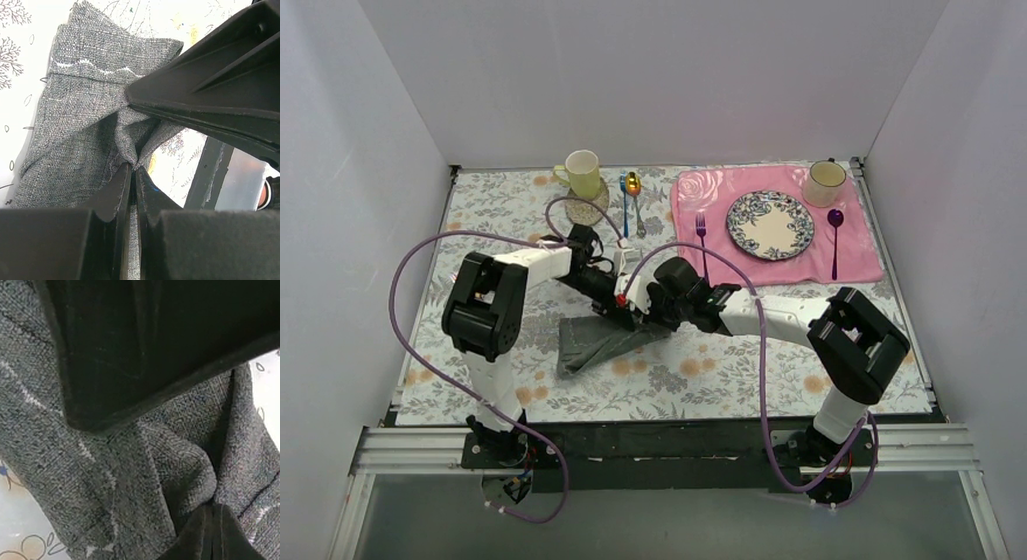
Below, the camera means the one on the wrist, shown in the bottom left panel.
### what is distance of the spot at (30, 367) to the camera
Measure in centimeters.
16.0 cm.

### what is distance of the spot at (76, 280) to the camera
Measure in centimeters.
10.3 cm.

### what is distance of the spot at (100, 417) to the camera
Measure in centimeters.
12.9 cm.

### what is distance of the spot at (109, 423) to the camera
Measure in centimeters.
12.9 cm.

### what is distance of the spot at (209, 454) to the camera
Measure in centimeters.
16.2 cm.

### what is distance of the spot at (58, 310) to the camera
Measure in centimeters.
11.0 cm.

